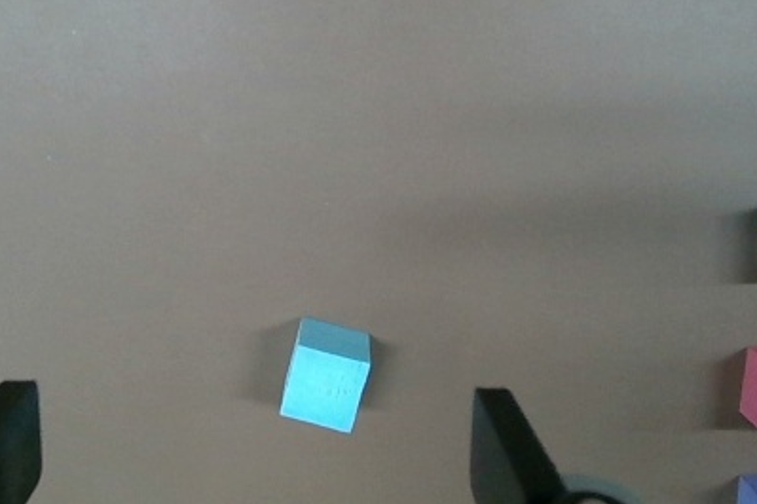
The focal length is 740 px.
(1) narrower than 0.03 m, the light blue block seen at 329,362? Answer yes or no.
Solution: no
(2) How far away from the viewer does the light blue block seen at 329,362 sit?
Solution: 0.574 m
